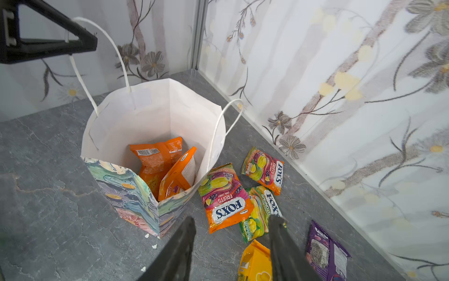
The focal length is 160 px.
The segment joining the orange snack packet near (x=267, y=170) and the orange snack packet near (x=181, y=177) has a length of 30.6 cm.
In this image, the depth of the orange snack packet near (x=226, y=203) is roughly 43.2 cm.
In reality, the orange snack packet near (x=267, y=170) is 14.0 cm wide.
